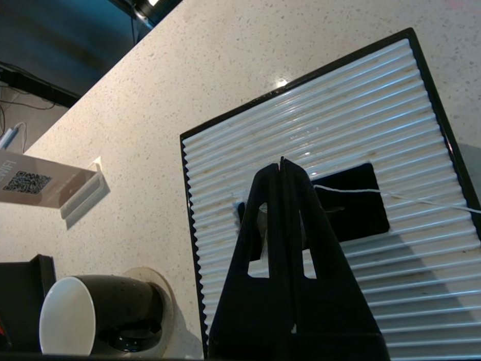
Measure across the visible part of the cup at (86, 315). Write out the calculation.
True span ≈ 12.2 cm
Opposite edges: (40, 315), (162, 315)
Span in pixels = 162 - 40 = 122 px
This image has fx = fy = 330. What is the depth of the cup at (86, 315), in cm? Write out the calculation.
Depth = focal length · true span / span in pixels = 330 · 12.2 / 122 = 33.0 cm
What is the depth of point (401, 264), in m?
0.127
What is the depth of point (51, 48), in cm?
150.3
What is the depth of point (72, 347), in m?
0.329
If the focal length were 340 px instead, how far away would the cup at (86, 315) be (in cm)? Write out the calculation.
Depth = focal length · true span / span in pixels = 340 · 12.2 / 122 = 34.0 cm
